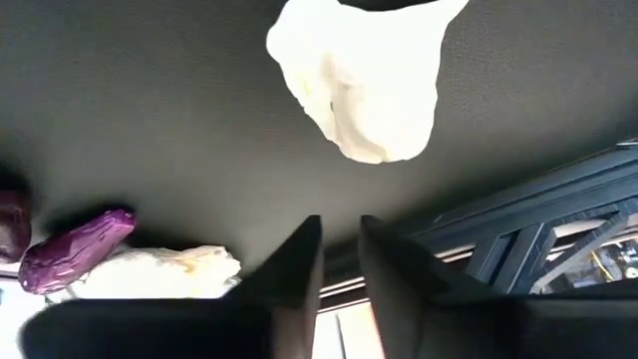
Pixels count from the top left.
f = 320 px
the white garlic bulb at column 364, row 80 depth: 6.3cm
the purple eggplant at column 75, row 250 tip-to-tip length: 4.8cm
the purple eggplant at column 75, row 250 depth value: 12.4cm
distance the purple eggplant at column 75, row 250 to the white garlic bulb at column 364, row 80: 13.0cm
